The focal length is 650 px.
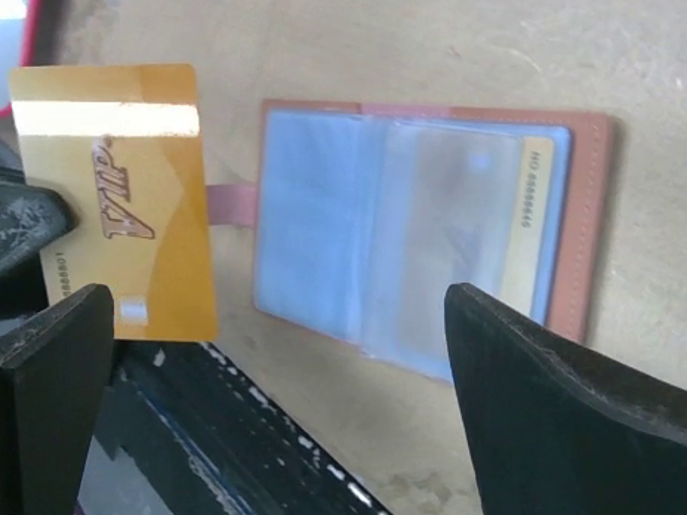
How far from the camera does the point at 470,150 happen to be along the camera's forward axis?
0.231m

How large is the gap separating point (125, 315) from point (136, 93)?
2.73 inches

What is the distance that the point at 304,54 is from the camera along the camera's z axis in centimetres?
28.7

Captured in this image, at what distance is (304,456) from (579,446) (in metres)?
0.236

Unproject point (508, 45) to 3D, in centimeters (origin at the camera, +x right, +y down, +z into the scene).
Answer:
(5.7, -7.4, 22.5)

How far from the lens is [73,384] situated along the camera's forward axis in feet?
0.386

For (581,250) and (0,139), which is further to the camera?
(0,139)

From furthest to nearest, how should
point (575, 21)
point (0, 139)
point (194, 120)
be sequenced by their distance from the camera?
1. point (0, 139)
2. point (575, 21)
3. point (194, 120)

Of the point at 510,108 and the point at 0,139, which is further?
the point at 0,139

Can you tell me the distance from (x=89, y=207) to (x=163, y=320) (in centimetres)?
4.1

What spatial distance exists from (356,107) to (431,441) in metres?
0.139

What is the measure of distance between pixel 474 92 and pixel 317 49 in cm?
8.1

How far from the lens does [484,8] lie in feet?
0.751

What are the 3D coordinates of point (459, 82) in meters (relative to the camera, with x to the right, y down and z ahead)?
(0.042, -0.065, 0.239)

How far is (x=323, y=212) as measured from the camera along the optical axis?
0.276 meters

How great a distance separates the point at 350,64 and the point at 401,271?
0.091 m

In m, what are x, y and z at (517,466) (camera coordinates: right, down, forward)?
(0.028, 0.034, 0.108)

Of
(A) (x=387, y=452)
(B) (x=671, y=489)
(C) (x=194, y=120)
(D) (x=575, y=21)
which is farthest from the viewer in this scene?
(A) (x=387, y=452)

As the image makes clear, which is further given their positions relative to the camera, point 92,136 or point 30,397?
point 92,136

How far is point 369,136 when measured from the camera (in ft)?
0.848

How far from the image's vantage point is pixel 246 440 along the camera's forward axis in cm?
33.2

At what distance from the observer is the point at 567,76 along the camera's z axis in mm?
213

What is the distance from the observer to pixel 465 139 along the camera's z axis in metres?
0.232
